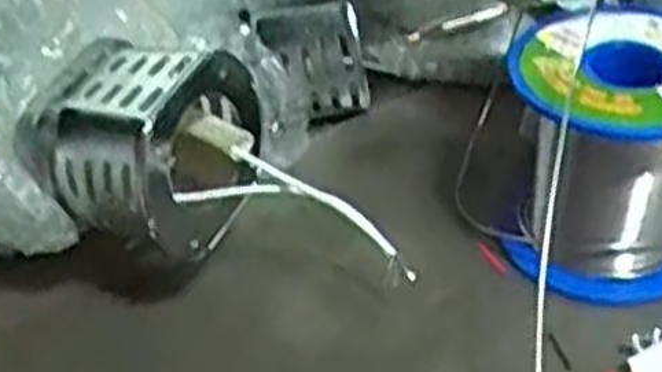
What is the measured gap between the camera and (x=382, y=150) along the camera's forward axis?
1.273 ft

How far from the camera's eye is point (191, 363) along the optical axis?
0.307m

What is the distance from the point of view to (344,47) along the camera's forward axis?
1.300 feet

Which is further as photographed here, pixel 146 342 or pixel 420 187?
pixel 420 187

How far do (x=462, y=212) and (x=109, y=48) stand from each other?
12.3cm

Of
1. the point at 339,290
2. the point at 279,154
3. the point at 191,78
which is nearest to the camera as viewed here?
the point at 191,78

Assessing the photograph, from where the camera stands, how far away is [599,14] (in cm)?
32.9

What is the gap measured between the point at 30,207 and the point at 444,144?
0.150 meters

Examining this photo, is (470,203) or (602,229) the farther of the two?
(470,203)

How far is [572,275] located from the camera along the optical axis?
0.326m

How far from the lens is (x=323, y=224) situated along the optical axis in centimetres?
36.0

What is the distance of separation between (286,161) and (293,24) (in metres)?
0.050

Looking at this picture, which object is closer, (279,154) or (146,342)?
(146,342)

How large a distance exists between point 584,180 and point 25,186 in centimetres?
16.3

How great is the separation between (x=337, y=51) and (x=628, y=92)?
5.18 inches

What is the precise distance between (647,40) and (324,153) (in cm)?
12.4

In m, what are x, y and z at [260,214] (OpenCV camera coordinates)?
(-0.024, 0.010, 0.362)

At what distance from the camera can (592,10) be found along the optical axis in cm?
33.2

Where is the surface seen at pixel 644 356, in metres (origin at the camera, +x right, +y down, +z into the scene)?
(0.087, 0.047, 0.294)

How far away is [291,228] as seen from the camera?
1.177 ft

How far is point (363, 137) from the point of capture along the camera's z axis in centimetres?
39.5

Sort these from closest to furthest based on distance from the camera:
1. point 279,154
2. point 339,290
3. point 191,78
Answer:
1. point 191,78
2. point 339,290
3. point 279,154

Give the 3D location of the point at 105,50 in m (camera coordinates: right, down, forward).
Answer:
(-0.068, -0.041, 0.327)
